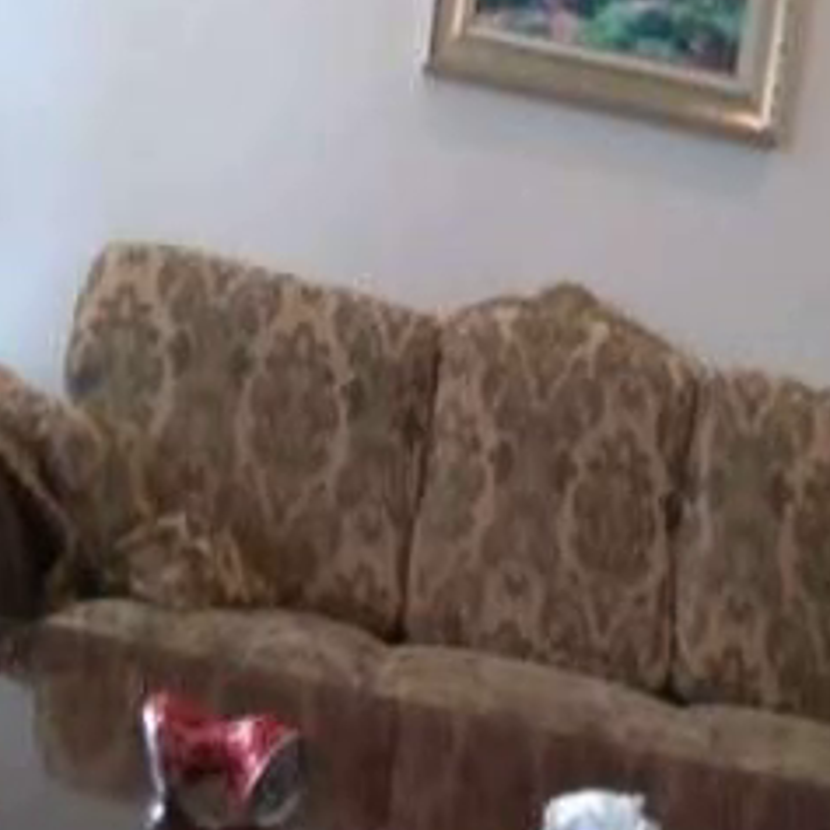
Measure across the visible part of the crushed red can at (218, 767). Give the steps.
True size ~ 10.6 cm
Edge pixels: (147, 751), (304, 787)
Size in the image = sqrt((304 - 147)**2 + (787 - 751)**2) = 161 px
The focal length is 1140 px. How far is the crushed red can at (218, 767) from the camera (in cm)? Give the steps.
Distance from the camera = focal length * true size / size in the image = 1140 * 10.6 / 161 = 75.1 cm
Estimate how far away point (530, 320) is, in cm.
233.7
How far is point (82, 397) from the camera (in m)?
2.24
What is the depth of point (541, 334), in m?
2.32
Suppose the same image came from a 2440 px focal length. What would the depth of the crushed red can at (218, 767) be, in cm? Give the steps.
Distance from the camera = focal length * true size / size in the image = 2440 * 10.6 / 161 = 160.6 cm
